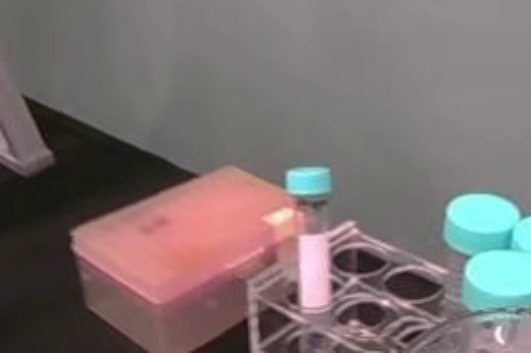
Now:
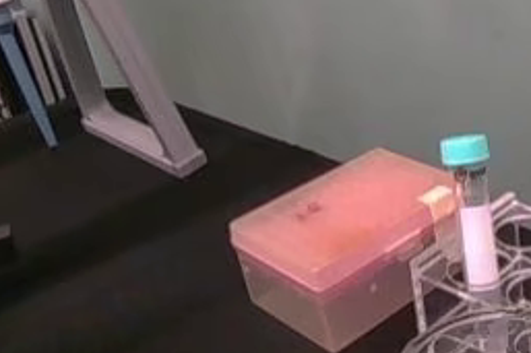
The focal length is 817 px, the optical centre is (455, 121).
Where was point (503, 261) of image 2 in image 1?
[335, 285]
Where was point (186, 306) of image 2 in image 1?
[19, 310]
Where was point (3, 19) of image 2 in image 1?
out of view
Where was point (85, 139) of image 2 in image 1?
out of view
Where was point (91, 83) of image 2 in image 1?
out of view
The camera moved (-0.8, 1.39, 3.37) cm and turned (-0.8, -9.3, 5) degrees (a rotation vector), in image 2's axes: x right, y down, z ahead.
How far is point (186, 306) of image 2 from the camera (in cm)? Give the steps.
Match in image 1: (19, 310)
Lens distortion: small
With the camera's turn undone = (19, 310) rotated by (0.8, 9.3, -5) degrees = (194, 315)
Shift in y = 315 - 306 = 9 px, too small to triangulate
Depth by eye ~ 48.2 cm
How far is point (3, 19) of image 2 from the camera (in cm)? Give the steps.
Match in image 1: out of view, so can't triangulate
Depth by eye ~ 52.9 cm
